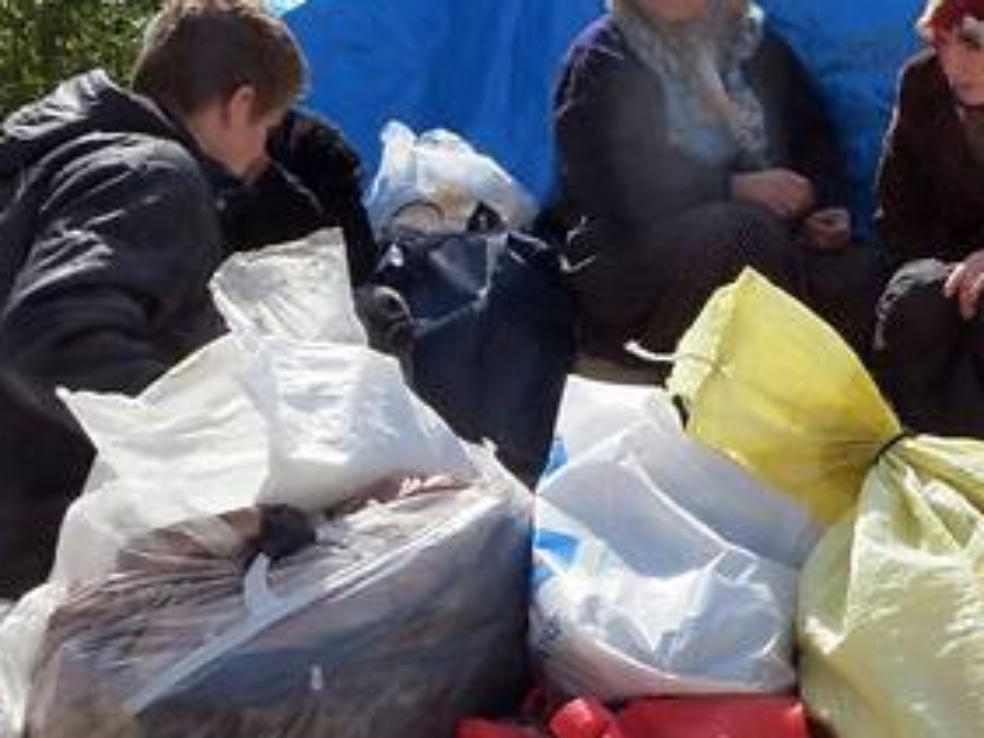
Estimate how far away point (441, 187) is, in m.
4.031
